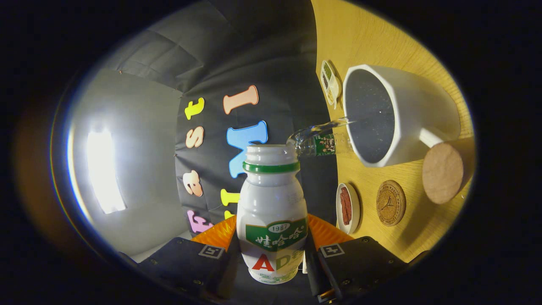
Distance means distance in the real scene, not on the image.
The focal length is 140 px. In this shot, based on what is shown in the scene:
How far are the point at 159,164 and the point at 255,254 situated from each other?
144.1cm

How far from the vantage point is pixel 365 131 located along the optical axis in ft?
0.315

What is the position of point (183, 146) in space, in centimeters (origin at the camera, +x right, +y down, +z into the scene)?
(-78.0, -11.3, 100.0)

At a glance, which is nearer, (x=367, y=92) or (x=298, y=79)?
(x=367, y=92)

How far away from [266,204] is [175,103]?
5.784 ft

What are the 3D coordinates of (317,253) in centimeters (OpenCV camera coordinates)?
(2.7, 6.8, 6.3)

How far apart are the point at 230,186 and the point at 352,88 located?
2.818 feet

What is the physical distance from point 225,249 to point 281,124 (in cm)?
75.4

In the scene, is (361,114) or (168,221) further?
(168,221)

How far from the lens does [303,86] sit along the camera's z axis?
73.6 centimetres

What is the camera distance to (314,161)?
0.679 meters

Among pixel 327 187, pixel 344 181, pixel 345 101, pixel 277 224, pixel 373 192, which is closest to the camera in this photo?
pixel 277 224

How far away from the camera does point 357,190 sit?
12.22 inches

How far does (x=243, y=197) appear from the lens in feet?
0.309

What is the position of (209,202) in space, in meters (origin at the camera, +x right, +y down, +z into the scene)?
(-0.472, 0.365, 0.874)

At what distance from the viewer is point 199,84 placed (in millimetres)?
981

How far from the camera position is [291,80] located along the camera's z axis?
759 millimetres

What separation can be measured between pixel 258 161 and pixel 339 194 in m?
0.402

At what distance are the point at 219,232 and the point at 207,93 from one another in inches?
48.78

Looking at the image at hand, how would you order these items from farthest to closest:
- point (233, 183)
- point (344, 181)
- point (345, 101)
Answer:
1. point (233, 183)
2. point (344, 181)
3. point (345, 101)

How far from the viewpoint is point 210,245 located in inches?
2.54

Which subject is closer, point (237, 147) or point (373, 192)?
point (373, 192)

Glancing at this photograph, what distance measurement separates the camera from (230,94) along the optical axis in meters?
0.896
